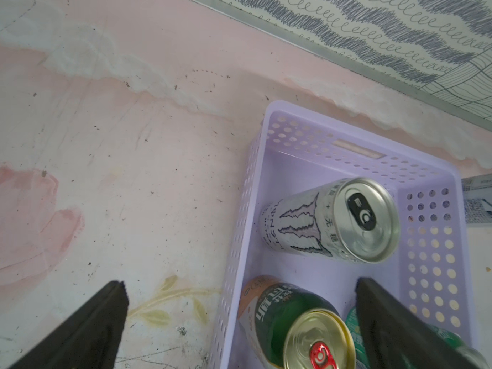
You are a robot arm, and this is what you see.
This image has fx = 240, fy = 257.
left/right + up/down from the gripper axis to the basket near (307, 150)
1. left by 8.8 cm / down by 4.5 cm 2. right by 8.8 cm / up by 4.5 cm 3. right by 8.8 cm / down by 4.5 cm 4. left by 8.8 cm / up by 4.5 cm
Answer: 3.
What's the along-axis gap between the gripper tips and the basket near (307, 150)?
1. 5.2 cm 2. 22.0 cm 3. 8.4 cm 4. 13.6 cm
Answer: 2.
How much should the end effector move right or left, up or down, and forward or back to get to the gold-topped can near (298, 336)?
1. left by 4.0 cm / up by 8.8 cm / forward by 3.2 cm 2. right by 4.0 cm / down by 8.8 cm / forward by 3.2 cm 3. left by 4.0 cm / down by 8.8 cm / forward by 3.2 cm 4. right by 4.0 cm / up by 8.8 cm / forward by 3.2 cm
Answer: 2.
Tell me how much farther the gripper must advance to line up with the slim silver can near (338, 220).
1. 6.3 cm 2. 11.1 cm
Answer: 1.
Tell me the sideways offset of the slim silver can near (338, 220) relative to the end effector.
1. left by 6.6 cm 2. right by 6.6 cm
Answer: 2.
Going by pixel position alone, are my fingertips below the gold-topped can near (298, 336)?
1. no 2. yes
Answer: 1.
